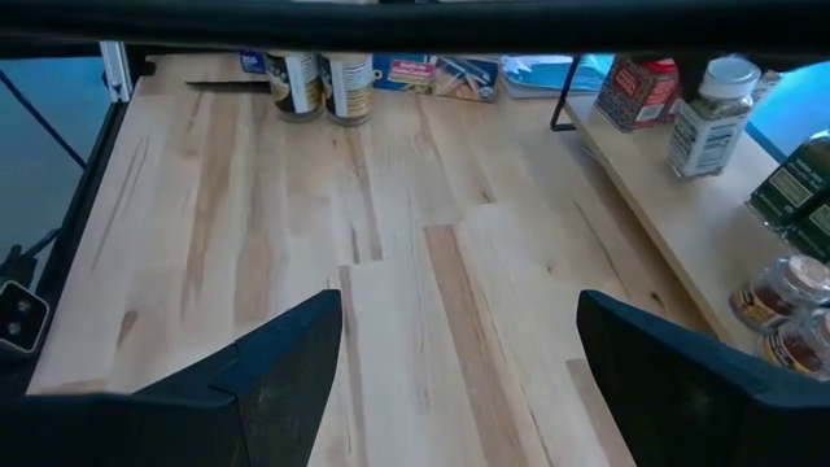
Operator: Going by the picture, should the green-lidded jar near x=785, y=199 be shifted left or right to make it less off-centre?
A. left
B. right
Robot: A. left
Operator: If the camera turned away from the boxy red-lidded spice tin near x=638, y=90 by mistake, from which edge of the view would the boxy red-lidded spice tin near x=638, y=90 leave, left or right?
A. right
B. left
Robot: A. right
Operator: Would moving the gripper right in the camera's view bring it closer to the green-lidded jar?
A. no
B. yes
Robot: B. yes
